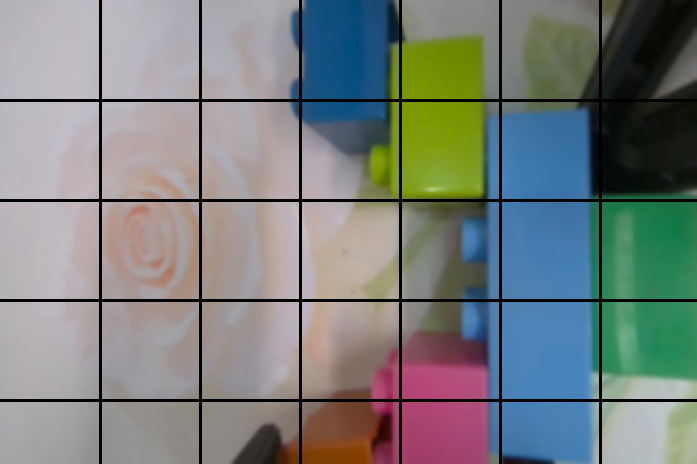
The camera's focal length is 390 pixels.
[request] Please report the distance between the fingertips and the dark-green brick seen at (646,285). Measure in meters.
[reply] 0.066m
